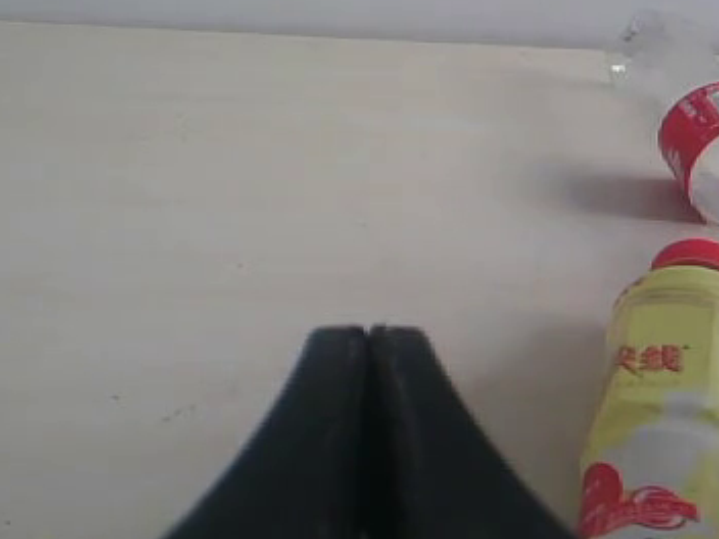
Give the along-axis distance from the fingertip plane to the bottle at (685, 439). About 157 millimeters, forward only.
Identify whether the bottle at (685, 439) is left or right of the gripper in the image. Right, that's it.
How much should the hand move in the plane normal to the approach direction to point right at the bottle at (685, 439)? You'd move 96 millimeters right and 125 millimeters down.
